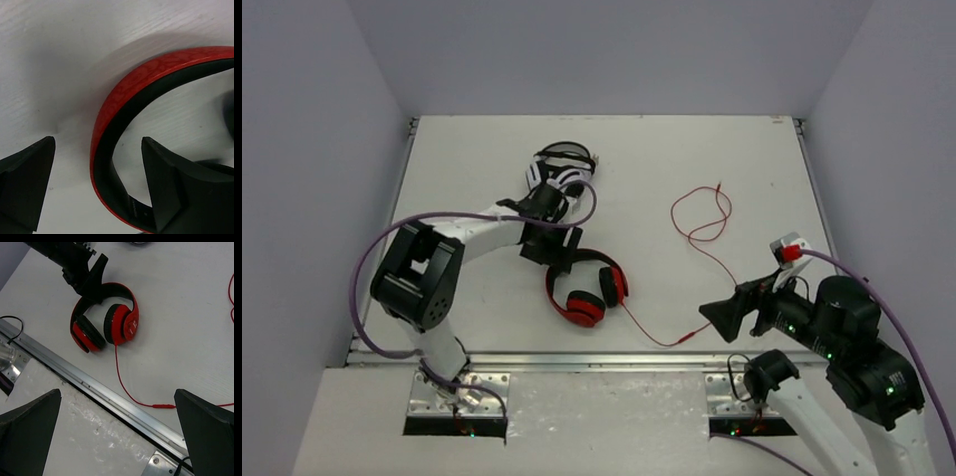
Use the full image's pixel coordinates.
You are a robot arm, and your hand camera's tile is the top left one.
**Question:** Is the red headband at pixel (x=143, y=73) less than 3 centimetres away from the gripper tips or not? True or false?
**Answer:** False

